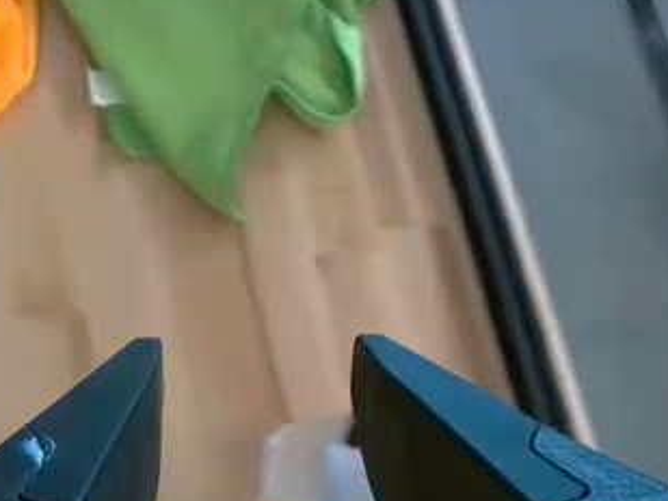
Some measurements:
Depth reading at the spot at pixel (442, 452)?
8.1 centimetres.

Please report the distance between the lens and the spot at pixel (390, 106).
46.2 centimetres.

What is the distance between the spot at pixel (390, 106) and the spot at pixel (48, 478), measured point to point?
42.2 centimetres.

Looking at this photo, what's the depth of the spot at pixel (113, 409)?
7.4 centimetres.

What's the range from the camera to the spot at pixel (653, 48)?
178.1 centimetres.

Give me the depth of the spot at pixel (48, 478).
5.9 centimetres.

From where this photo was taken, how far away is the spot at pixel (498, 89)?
159.4 centimetres.

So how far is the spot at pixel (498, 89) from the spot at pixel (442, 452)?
159.2 centimetres.

